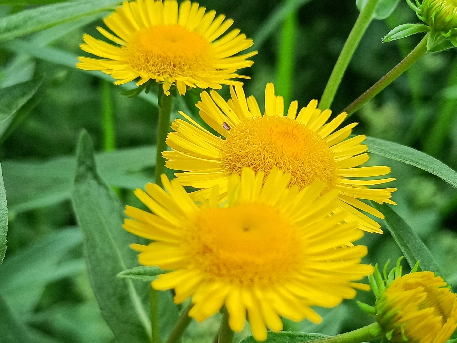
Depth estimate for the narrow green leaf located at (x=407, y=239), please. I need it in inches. 4.5 in
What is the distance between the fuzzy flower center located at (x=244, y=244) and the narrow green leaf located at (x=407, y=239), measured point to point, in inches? 1.4 in
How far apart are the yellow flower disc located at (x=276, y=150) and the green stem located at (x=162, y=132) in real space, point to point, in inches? 0.8 in
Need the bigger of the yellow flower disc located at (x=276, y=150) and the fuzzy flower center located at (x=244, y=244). The yellow flower disc
